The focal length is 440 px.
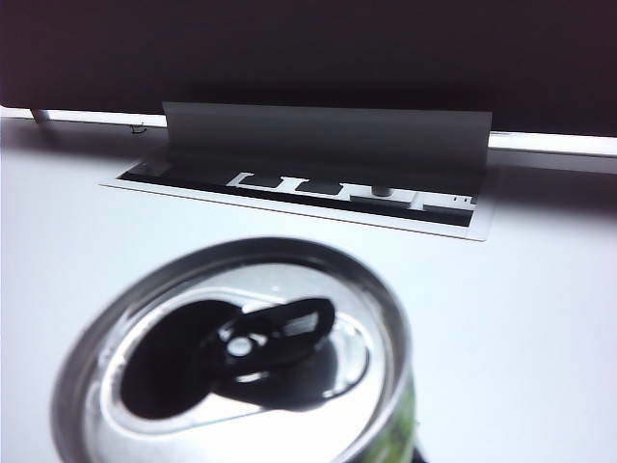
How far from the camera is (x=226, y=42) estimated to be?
470 mm

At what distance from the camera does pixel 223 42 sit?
1.547 feet

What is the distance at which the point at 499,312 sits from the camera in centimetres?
25.5

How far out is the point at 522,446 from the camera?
0.190 meters

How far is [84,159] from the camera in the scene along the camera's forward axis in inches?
21.42

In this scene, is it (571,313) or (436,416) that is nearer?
(436,416)

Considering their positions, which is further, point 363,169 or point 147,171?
point 147,171

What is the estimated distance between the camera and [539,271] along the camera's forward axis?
0.279 m

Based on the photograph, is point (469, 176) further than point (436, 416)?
Yes

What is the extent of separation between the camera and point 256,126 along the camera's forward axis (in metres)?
0.469

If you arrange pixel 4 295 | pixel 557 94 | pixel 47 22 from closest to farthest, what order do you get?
pixel 4 295
pixel 557 94
pixel 47 22

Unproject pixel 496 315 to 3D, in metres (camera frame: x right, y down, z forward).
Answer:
(0.104, 0.049, 0.253)

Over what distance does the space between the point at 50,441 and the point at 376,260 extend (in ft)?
0.703

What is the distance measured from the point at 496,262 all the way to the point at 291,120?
0.251 metres

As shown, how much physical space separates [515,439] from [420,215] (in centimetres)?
18.6

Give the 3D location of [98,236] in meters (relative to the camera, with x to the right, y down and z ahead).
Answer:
(-0.188, 0.006, 0.385)

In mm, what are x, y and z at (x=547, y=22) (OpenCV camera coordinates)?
(178, -159, 336)

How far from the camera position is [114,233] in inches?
15.16

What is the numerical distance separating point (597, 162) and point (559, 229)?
118 mm

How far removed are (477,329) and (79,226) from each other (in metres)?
0.350

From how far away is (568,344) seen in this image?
0.230 meters

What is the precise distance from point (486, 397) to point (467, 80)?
279mm

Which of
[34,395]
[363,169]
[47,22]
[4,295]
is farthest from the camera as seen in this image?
[47,22]
